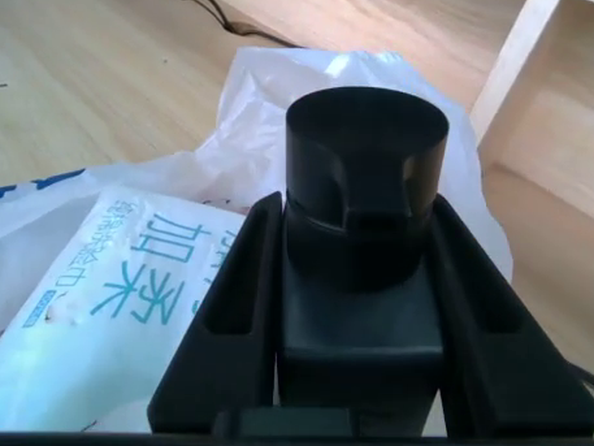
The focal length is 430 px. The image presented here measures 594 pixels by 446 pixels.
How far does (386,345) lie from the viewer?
0.262 ft

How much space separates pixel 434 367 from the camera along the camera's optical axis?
79mm

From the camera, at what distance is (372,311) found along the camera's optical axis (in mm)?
85

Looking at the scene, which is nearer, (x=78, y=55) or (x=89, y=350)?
(x=89, y=350)

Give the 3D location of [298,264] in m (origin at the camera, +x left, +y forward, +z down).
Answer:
(-0.001, 0.092, 0.009)

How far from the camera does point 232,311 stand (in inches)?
3.34

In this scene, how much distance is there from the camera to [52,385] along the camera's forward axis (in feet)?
0.393

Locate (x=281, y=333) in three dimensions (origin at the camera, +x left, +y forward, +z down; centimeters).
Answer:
(0.3, 8.3, 2.2)

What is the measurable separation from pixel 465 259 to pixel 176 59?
44.3 centimetres

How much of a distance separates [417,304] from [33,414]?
0.104 metres

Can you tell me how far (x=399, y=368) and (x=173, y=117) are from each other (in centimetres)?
34.2

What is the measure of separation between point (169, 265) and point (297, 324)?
87mm

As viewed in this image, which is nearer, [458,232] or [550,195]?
[458,232]

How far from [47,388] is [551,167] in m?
0.390

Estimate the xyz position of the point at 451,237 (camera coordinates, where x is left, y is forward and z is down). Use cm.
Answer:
(-3.6, 9.7, 0.3)

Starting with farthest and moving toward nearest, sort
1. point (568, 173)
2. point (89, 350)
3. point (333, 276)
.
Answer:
1. point (568, 173)
2. point (89, 350)
3. point (333, 276)

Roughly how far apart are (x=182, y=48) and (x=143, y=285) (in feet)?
1.328

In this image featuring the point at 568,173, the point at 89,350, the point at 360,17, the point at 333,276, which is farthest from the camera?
the point at 360,17

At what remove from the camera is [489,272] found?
8.7cm

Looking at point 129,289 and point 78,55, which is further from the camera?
point 78,55

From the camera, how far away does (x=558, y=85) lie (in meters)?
0.333

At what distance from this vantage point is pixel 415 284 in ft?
0.294

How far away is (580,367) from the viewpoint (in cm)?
26.2
